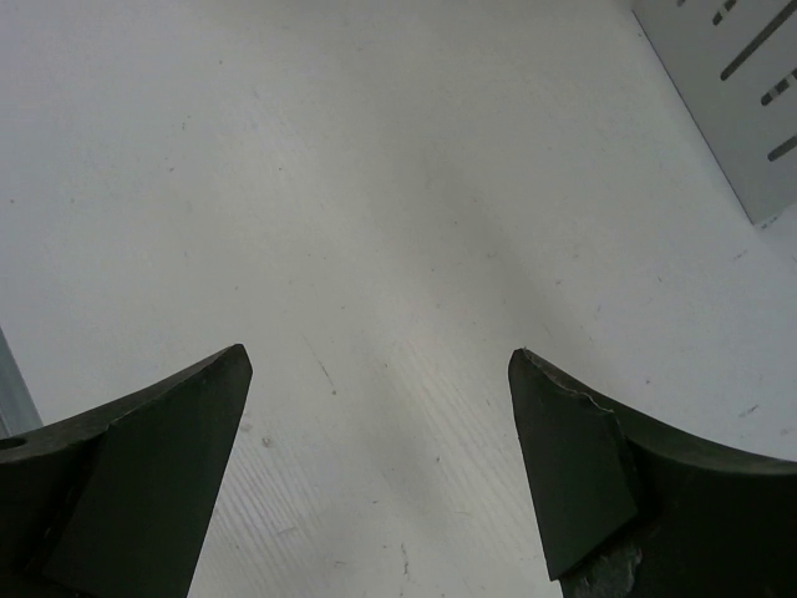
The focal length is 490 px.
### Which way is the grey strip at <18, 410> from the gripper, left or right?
Left.

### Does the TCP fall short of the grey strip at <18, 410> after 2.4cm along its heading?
Yes.

